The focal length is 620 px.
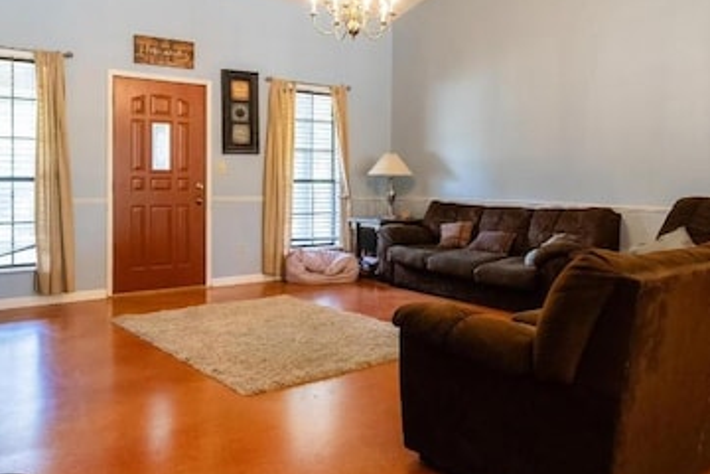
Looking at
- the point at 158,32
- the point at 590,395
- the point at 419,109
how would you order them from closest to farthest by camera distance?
the point at 590,395 < the point at 158,32 < the point at 419,109

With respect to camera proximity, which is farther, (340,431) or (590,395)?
(340,431)

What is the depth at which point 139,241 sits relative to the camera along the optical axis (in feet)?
19.5

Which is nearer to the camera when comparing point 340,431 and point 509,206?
point 340,431

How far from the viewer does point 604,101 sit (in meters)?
5.51

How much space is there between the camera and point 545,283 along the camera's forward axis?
16.6 feet

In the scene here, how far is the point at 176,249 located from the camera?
6209 mm

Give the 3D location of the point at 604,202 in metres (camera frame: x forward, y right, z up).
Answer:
(5.61, 2.25, 0.32)

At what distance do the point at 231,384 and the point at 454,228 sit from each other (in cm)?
354

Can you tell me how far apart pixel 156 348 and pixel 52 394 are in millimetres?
887

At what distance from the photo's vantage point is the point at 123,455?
8.74ft

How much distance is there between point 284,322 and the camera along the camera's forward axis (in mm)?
4798

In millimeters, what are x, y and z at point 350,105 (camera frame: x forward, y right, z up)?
(7345, -63, 1590)

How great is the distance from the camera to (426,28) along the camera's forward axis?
7121mm

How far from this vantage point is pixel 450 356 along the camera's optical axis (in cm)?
236

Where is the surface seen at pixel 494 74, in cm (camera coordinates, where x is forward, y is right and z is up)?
(643, 146, 172)

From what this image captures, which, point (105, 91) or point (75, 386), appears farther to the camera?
point (105, 91)

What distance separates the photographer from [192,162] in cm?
622

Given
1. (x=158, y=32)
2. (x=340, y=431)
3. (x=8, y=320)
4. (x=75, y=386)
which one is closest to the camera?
(x=340, y=431)

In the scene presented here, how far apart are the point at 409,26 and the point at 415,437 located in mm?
5860

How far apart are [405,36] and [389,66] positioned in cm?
42

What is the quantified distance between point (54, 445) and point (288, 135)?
4483 mm

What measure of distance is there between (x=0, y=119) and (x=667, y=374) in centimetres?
530
